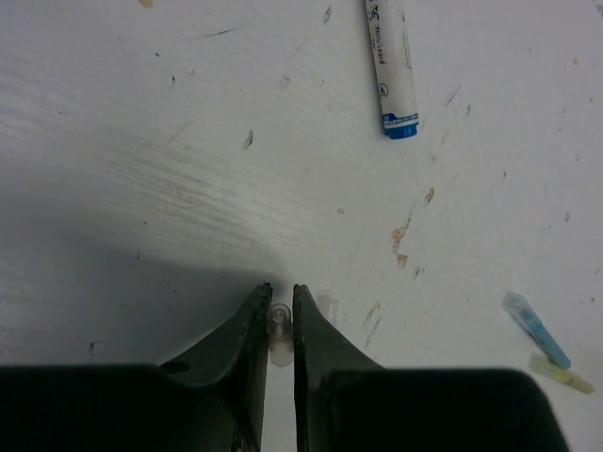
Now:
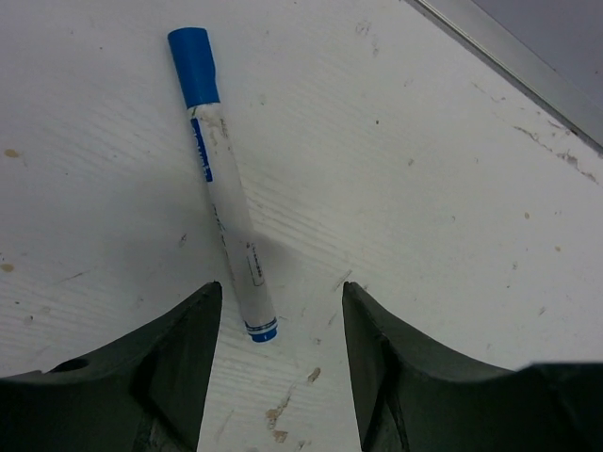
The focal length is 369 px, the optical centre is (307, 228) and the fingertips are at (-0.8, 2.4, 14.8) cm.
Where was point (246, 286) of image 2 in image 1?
[399, 66]
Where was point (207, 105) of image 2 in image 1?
out of view
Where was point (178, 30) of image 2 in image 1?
out of view
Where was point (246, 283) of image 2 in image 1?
[399, 64]
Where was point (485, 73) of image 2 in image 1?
out of view
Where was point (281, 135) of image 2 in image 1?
out of view
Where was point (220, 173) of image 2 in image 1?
out of view
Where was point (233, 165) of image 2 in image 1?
out of view
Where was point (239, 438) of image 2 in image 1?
[370, 260]
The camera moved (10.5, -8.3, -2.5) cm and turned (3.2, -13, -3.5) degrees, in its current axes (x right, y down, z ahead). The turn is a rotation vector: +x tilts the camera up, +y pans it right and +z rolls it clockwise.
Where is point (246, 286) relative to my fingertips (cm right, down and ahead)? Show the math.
Same point in image 1: (399, 66)
Lens distortion: small
With the camera's turn undone = (399, 66) rotated by (-3.2, 13, 3.5) degrees = (502, 86)
Parallax in x = 502 - 246 = 256 px
Pixels from centre = 502 - 307 = 195 px
Depth = (focal length * move right - pixels from centre * move ahead) / parallax = (369 * 10.5 - 195 * (-2.5)) / 256 = (3874.5 - (-487.5)) / 256 = 4362 / 256 = 17.0 cm
Right of the camera = (x - centre x) * depth / focal length = (246 - 307) * 17.0 / 369 = -2.8 cm
Down from the camera = (y - centre y) * depth / focal length = (286 - 228) * 17.0 / 369 = 2.7 cm
From the fingertips = (right, down, depth) - fingertips = (-2.8, 2.7, 17.0) - (-0.8, 2.4, 14.8) = (-2.0, 0.3, 2.2) cm
Is that point where the fingertips would close? maybe
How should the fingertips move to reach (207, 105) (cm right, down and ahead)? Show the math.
Same point in image 1: out of view, so can't triangulate
Depth: about 15.6 cm
Right of the camera = (x - centre x) * depth / focal length = (207 - 307) * 15.6 / 369 = -4.2 cm
Down from the camera = (y - centre y) * depth / focal length = (105 - 228) * 15.6 / 369 = -5.2 cm
From the fingertips = (right, down, depth) - fingertips = (-4.2, -5.2, 15.6) - (-0.8, 2.4, 14.8) = (-3.4, -7.6, 0.8) cm
Is that point where the fingertips would close? no
